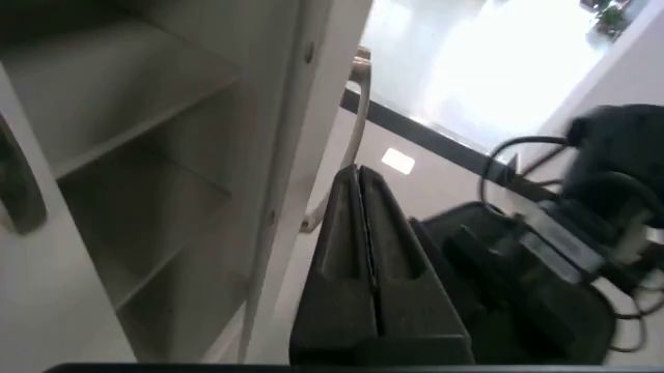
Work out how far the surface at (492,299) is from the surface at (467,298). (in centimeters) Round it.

2

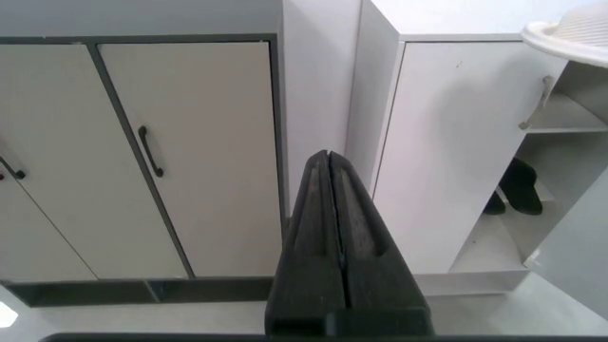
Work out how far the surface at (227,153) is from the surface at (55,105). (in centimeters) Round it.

24

